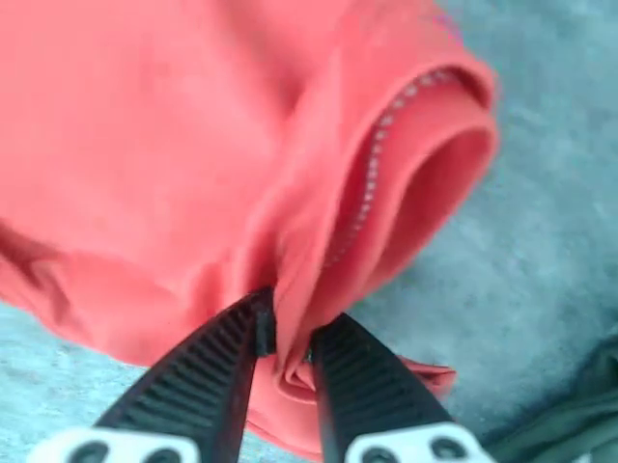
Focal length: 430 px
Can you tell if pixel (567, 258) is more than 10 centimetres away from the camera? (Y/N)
Y
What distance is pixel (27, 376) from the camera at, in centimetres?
19.3 centimetres, roughly.
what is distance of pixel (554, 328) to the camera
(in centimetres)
It's about 16.3 centimetres away.
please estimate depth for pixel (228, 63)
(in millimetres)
It's 117 millimetres away.
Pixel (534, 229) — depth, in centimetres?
The depth is 14.1 centimetres.
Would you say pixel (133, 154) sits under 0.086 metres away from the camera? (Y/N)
N
